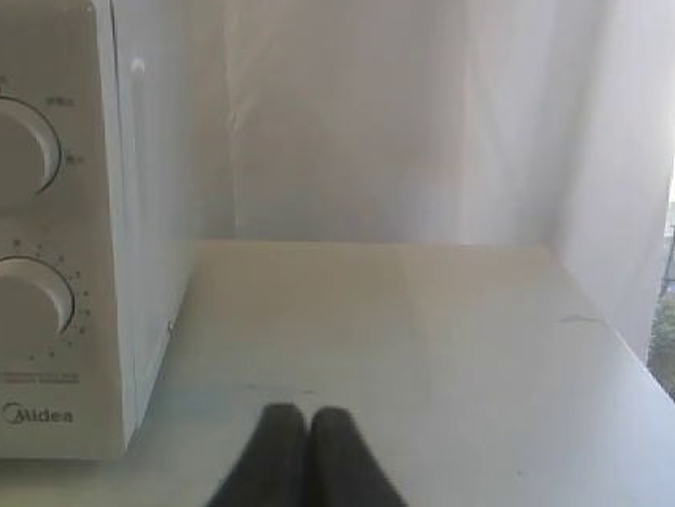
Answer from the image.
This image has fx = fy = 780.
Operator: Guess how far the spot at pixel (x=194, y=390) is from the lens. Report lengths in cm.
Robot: 51.2cm
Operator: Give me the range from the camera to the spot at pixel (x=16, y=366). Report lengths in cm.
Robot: 37.5cm
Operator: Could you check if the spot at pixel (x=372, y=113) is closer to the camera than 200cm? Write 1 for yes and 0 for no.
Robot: 1
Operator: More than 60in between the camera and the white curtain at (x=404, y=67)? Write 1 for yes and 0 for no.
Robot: 0
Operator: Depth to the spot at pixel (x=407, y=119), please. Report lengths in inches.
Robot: 28.9in
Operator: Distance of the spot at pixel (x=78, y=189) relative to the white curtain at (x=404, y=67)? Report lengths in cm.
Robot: 43.6cm
